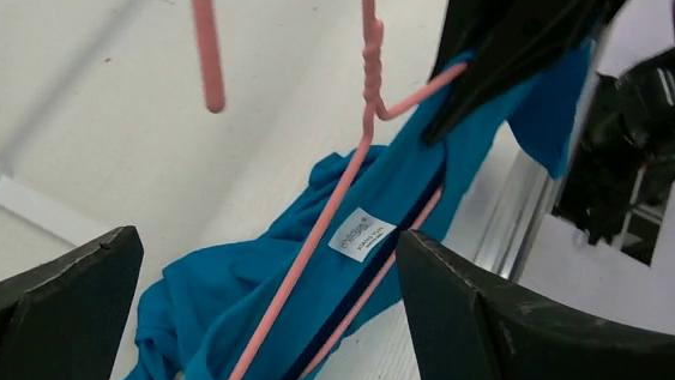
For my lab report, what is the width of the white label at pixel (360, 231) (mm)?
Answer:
23 millimetres
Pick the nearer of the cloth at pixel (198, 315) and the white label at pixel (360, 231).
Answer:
the white label
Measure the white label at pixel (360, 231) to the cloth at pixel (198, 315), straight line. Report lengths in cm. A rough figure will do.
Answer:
28 centimetres
